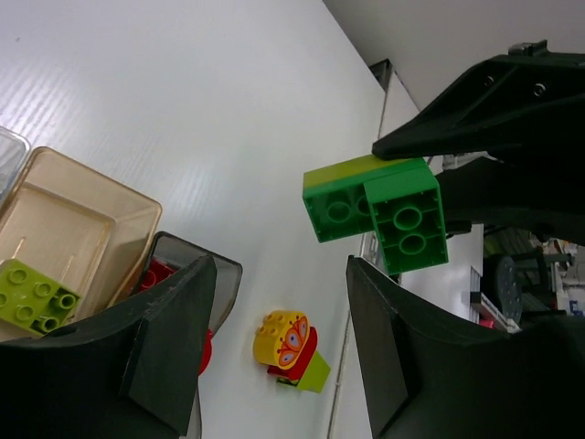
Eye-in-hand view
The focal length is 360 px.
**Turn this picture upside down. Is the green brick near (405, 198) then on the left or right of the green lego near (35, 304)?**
left

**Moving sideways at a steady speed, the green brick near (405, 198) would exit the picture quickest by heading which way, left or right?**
right

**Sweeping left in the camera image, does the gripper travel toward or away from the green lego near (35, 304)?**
toward

